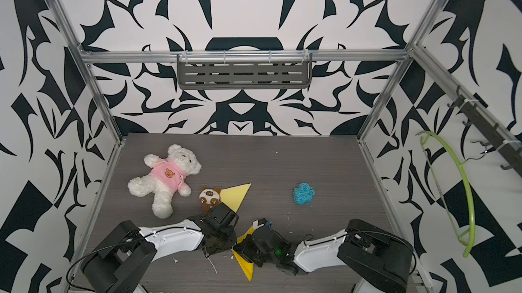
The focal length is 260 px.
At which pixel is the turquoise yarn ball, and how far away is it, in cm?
(303, 194), 99.9 cm
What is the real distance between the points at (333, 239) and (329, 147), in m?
0.803
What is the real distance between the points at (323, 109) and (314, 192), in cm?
39.0
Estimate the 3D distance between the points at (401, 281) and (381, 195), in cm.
72.4
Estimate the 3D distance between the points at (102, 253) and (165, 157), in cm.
60.2
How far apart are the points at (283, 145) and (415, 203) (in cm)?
57.0
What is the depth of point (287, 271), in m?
0.678
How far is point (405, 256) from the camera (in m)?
0.481
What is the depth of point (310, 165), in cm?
113.8
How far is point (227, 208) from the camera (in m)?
0.718
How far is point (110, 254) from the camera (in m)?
0.465
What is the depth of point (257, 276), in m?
0.829
